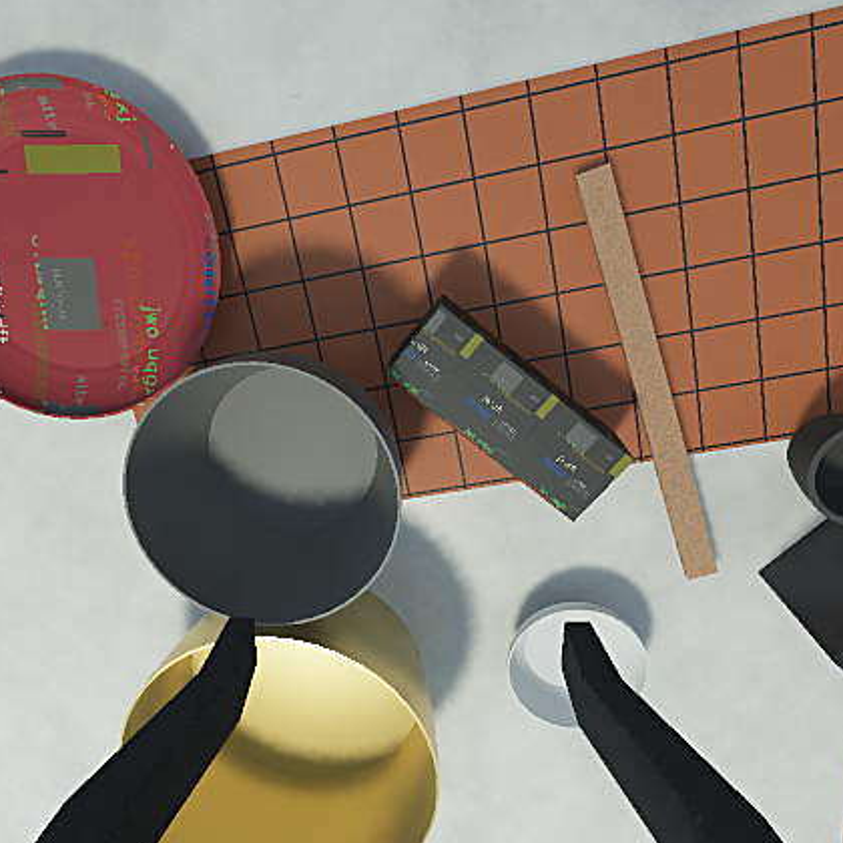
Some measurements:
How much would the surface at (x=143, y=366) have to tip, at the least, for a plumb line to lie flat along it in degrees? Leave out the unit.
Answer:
66
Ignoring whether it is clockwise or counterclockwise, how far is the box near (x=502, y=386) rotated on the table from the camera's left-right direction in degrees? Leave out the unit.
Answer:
39
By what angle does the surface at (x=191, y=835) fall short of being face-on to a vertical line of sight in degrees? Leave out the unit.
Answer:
85
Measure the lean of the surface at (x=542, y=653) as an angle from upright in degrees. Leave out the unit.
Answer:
90
